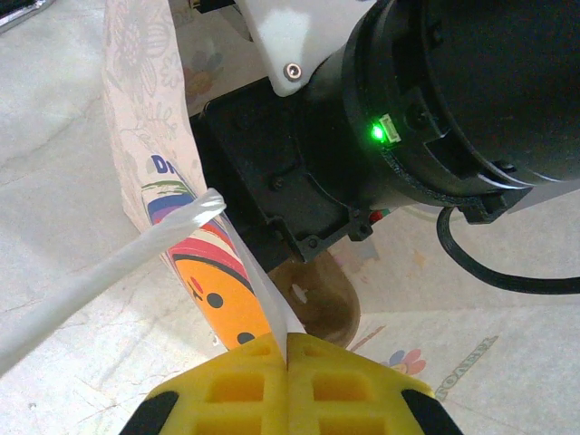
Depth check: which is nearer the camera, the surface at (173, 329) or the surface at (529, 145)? the surface at (529, 145)
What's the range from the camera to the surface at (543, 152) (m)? 0.067 m
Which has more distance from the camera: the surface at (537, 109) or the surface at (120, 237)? the surface at (120, 237)
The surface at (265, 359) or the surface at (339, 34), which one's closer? the surface at (265, 359)
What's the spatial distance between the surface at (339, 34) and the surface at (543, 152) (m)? 0.080 m
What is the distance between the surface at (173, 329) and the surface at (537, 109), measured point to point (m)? 0.297 m
